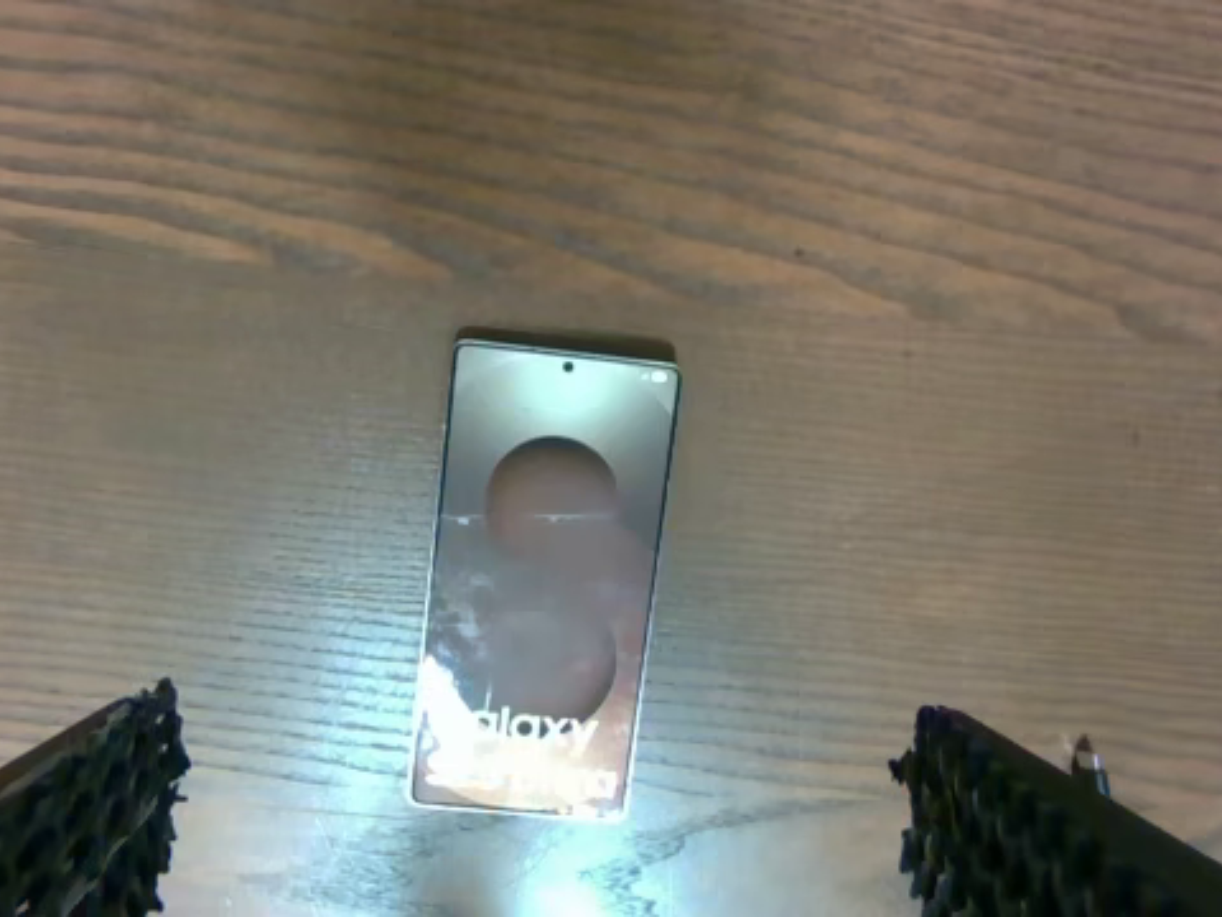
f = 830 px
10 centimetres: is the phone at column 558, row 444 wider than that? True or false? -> False.
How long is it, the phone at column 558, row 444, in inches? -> The longest measurement of the phone at column 558, row 444 is around 6.5 inches.
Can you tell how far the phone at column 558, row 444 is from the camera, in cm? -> Relative to the camera, the phone at column 558, row 444 sits at a depth of 28.1 centimetres.
